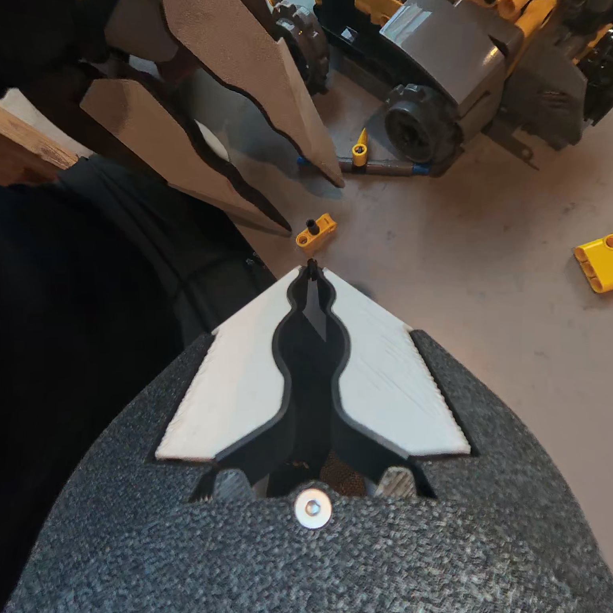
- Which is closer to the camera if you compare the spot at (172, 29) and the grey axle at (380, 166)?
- the spot at (172, 29)
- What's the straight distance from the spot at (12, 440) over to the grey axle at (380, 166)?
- 0.243 metres
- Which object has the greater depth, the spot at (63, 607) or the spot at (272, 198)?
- the spot at (272, 198)
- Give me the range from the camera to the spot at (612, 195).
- 0.149 metres
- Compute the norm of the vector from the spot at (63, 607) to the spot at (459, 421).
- 0.072 metres
